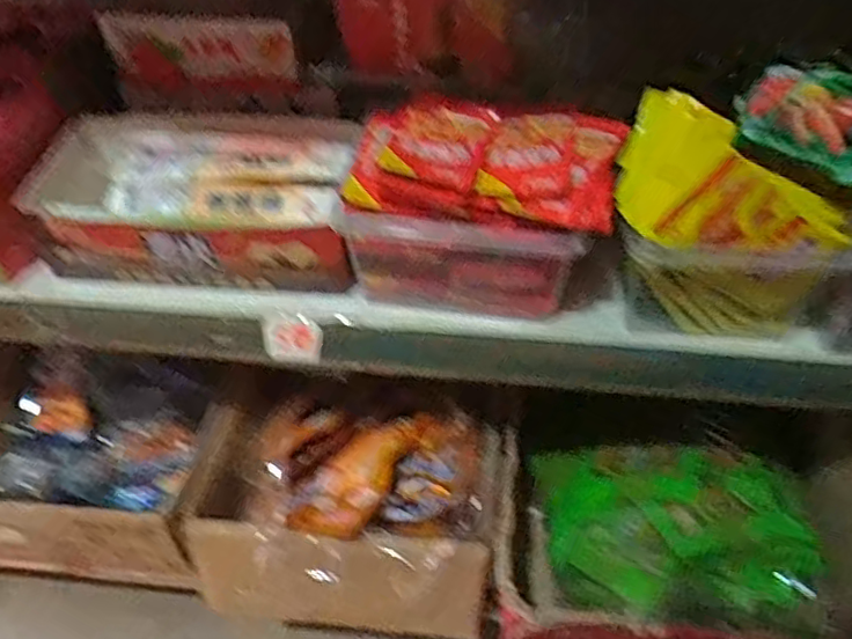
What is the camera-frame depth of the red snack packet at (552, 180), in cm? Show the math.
Edge pixels: (483, 157), (615, 183)
Physical span parallel to the image plane ≈ 9.9 cm
Span in the image = √((615 − 483)² + (183 − 157)²) = 135 px
Focal length ≈ 680 px
Distance = focal length × physical span ÷ span in the image = 680 × 9.9 ÷ 135 = 49.9 cm
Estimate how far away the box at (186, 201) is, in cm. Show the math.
Edge pixels: (15, 192), (336, 211)
Physical span parallel to the image plane ≈ 27.9 cm
Span in the image = √((336 − 15)² + (211 − 192)²) = 322 px
Distance = focal length × physical span ÷ span in the image = 680 × 27.9 ÷ 322 = 58.9 cm
